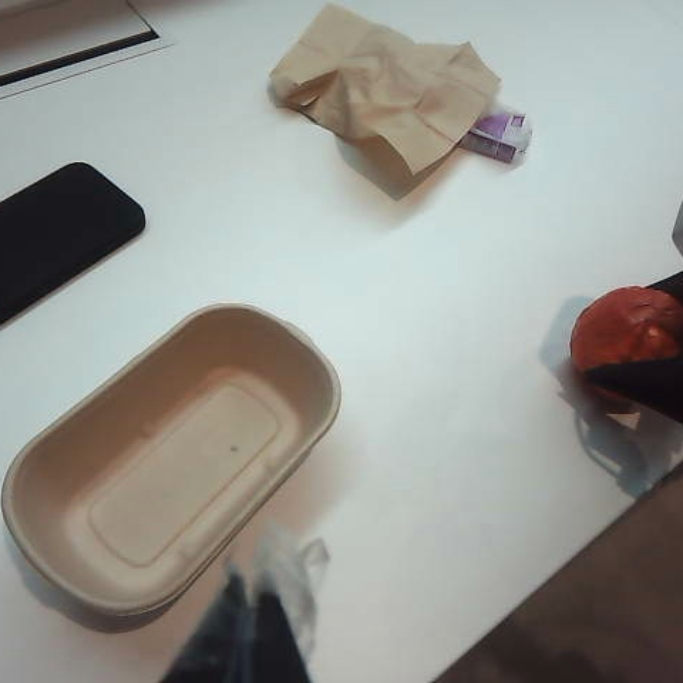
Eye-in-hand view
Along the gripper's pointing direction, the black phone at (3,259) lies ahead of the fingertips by 13.9 inches.
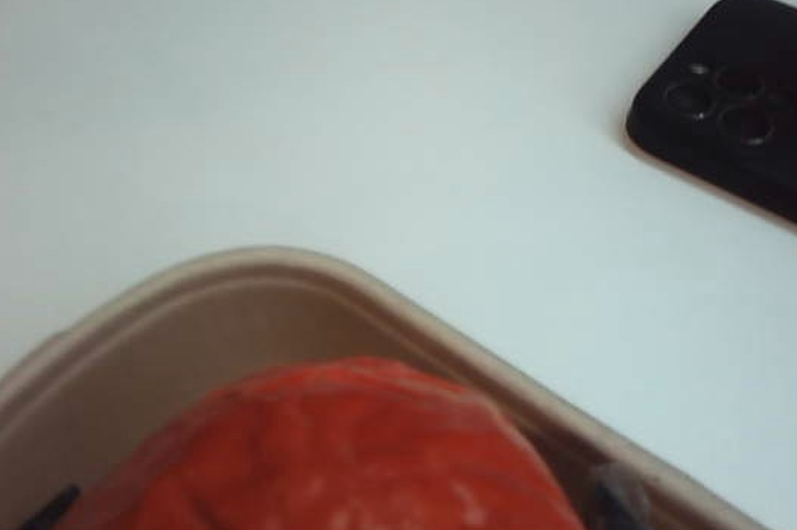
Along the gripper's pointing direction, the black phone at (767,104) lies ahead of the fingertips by 5.7 inches.
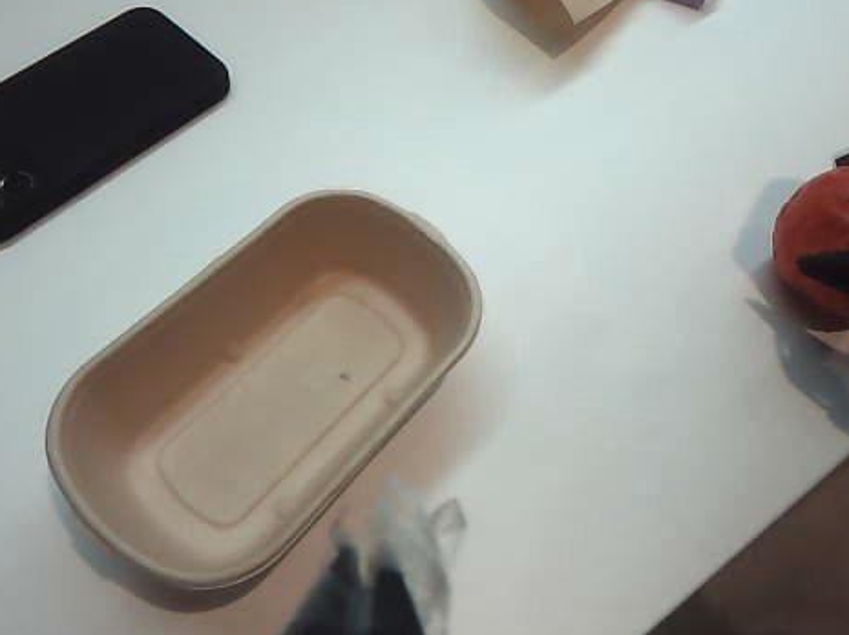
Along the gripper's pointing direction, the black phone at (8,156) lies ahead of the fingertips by 13.3 inches.
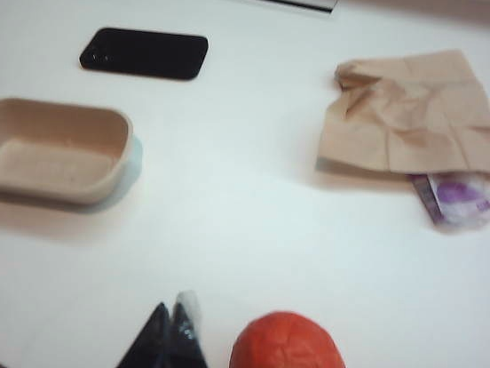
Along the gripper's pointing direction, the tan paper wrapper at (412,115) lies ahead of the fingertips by 12.6 inches.
